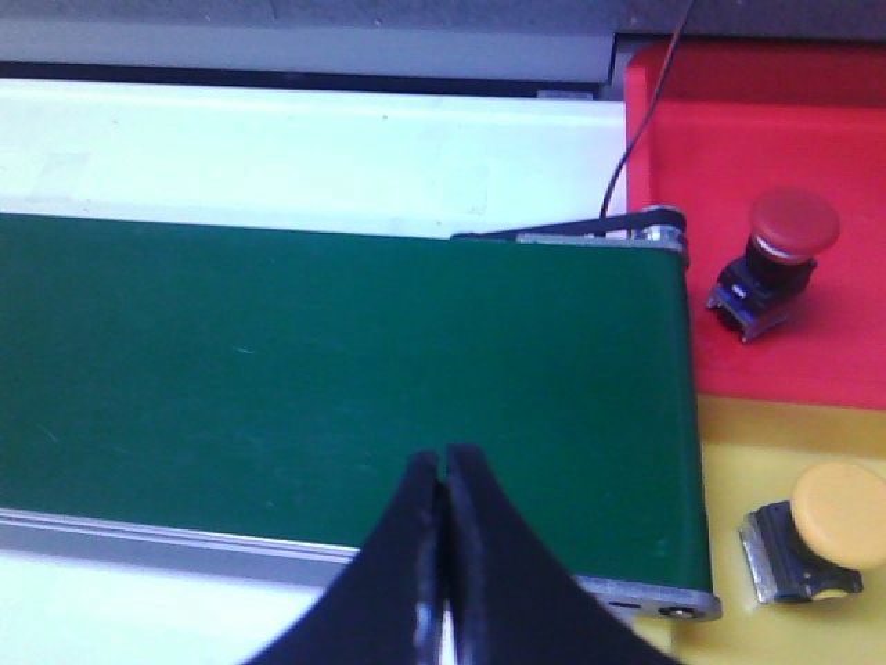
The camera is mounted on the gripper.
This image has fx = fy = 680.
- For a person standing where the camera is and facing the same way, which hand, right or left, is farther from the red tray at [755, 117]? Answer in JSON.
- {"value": "left"}
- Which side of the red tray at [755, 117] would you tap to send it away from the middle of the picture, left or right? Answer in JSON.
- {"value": "left"}
